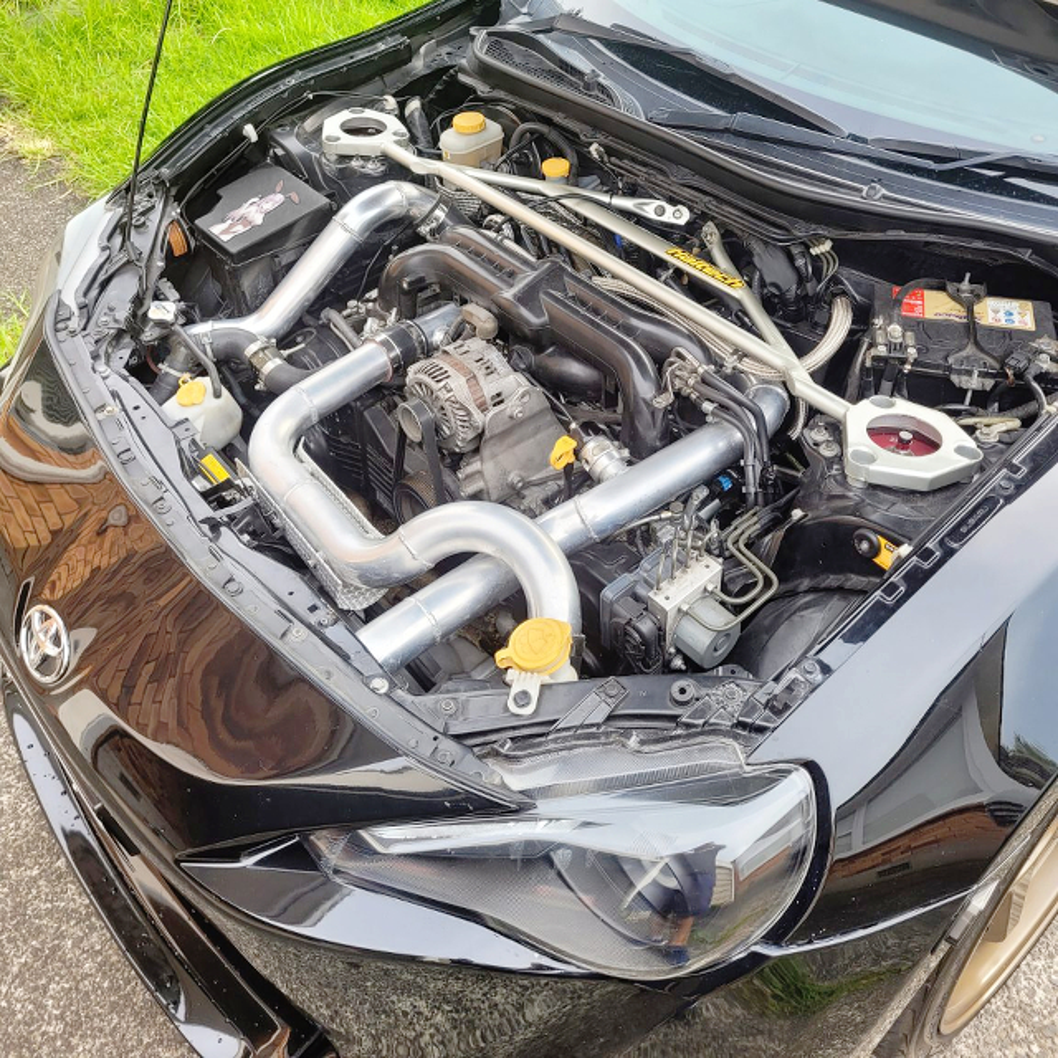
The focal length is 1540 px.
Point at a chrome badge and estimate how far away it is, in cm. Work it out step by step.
Position in the image: (45, 645)
Endpoints: (37, 605), (50, 683)
Size in pixels = √((50 − 37)² + (683 − 605)²) = 79 px
Actual size ≈ 9.2 cm
Depth = focal length × actual size / size in pixels = 1540 × 9.2 / 79 = 179.3 cm
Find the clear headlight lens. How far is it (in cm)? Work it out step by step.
Position in the image: (609, 855)
Endpoints: (321, 865), (812, 845)
Size in pixels = √((812 − 321)² + (865 − 845)²) = 491 px
Actual size ≈ 48.4 cm
Depth = focal length × actual size / size in pixels = 1540 × 48.4 / 491 = 151.8 cm
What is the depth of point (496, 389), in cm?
196.6
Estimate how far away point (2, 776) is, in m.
2.349
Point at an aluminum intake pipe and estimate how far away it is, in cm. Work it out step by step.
Position in the image: (566, 533)
Endpoints: (371, 652), (787, 400)
Size in pixels = √((787 − 371)² + (652 − 400)²) = 486 px
Actual size ≈ 57.3 cm
Depth = focal length × actual size / size in pixels = 1540 × 57.3 / 486 = 181.6 cm
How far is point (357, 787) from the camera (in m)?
1.574
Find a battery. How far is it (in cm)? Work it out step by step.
Position in the image: (954, 329)
Endpoints: (876, 316), (1053, 328)
Size in pixels = √((1053 − 876)² + (328 − 316)²) = 177 px
Actual size ≈ 23.1 cm
Depth = focal length × actual size / size in pixels = 1540 × 23.1 / 177 = 201.0 cm
